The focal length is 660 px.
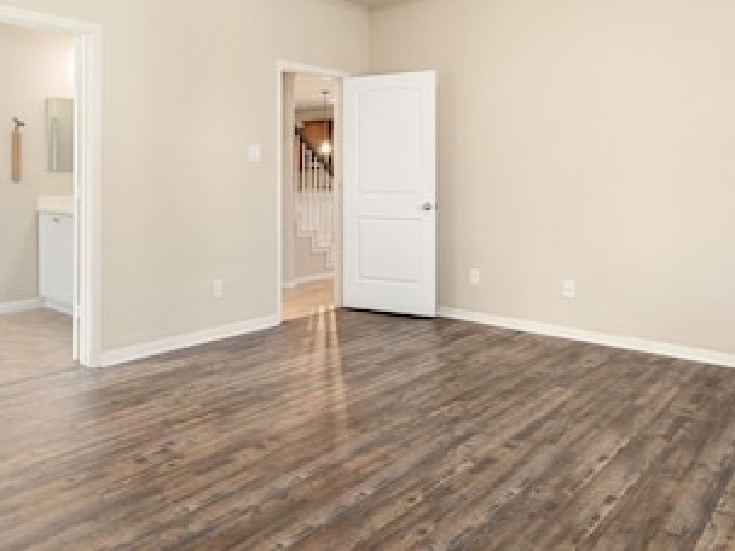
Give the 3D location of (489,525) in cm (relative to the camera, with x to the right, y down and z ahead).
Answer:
(40, 84, 253)

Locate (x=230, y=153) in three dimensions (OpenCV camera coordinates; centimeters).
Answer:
(-104, -93, 479)

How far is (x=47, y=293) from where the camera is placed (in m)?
5.78

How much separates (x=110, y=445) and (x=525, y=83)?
13.2 ft

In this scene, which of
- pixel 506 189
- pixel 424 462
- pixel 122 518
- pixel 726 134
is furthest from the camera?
pixel 506 189

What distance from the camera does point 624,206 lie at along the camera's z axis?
4.97 metres

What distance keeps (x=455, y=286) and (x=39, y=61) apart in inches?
171

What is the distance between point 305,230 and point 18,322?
3.60m

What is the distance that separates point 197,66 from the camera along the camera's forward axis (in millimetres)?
4428

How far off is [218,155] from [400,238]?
181cm

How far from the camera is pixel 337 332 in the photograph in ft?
17.2

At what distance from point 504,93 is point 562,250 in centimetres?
131

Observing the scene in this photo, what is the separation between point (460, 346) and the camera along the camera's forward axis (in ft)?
16.1

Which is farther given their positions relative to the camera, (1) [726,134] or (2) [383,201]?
(2) [383,201]

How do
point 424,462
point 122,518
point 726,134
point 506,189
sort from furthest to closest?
point 506,189
point 726,134
point 424,462
point 122,518

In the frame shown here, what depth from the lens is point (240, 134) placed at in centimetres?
484

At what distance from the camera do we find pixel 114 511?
7.93ft

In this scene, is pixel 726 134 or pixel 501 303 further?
pixel 501 303

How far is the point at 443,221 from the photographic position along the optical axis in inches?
229

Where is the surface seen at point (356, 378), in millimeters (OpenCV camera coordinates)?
(-95, 589, 4099)

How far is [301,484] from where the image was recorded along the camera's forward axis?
8.91 ft

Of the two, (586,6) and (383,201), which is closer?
(586,6)

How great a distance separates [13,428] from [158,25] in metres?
2.67
